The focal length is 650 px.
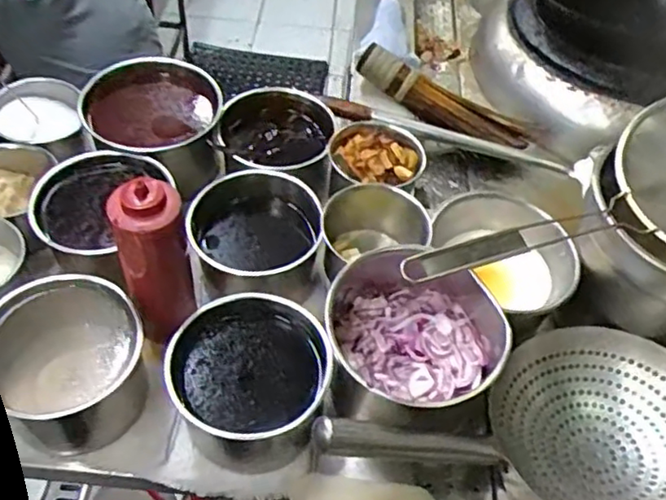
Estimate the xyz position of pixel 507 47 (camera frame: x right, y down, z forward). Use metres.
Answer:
(0.288, -0.334, 1.074)

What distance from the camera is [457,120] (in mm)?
1007

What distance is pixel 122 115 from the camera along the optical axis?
35.16 inches

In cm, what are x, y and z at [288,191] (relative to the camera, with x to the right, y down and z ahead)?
(-5.6, -7.3, 81.8)

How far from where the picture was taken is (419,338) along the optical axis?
0.684 m

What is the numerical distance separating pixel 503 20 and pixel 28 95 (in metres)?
0.761

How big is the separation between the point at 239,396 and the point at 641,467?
0.424 meters

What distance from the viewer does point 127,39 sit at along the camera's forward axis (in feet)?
4.701

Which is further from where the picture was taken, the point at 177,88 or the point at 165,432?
the point at 177,88

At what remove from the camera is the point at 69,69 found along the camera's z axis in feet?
4.618

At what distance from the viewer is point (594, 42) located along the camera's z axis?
999mm

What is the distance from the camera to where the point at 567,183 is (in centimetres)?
106.2

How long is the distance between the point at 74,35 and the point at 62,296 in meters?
0.812

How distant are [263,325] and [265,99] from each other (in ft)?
1.209

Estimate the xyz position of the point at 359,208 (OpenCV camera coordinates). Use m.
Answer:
(0.033, -0.052, 0.802)

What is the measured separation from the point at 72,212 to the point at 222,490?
374 mm

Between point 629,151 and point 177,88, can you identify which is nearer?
point 629,151

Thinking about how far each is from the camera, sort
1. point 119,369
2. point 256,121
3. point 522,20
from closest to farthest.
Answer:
point 119,369 < point 256,121 < point 522,20

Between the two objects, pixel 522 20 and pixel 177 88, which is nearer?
pixel 177 88

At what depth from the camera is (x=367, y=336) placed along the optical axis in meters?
0.693

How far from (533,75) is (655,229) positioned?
449mm

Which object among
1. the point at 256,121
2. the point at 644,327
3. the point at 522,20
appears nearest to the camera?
the point at 644,327

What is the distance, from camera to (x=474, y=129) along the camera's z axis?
997 millimetres
